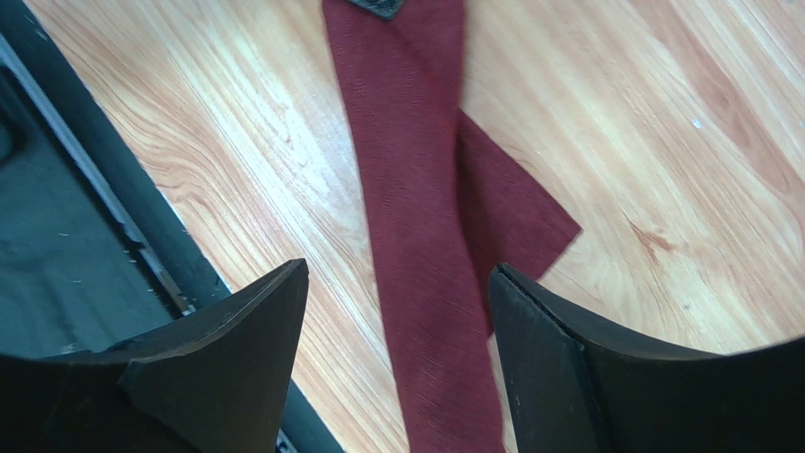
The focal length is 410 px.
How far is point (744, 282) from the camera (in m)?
0.197
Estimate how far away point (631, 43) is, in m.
0.195
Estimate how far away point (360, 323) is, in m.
0.226
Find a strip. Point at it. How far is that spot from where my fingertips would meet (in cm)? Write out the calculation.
Where the fingertips would meet: pixel (395, 271), depth ≈ 14.9 cm
Strip: pixel (416, 189), depth ≈ 18.4 cm
Ahead = object depth - fingertip depth = 18.4 - 14.9 = 3.5 cm
Right of the fingertips ≈ 0.9 cm
Down from the fingertips ≈ -3.3 cm
Straight-line distance = √(ahead² + right² + down²) = √(3.5² + 0.9² + (-3.3)²) = 4.9 cm
